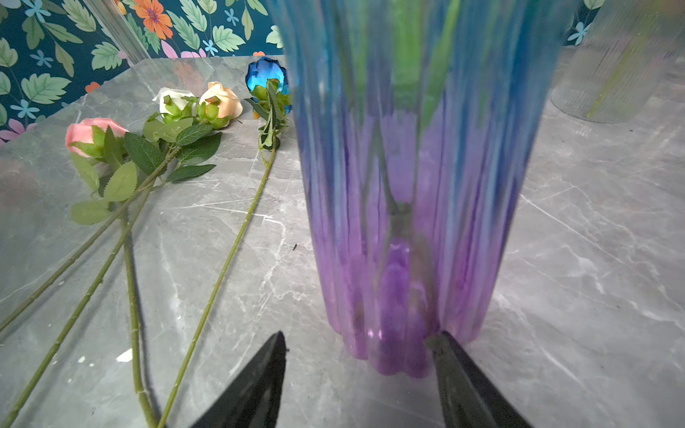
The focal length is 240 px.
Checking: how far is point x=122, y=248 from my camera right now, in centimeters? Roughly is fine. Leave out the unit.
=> 24
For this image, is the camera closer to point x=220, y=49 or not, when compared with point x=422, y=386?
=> no
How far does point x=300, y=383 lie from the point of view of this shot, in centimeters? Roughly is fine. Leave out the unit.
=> 16
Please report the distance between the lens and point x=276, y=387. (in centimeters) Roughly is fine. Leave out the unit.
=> 8
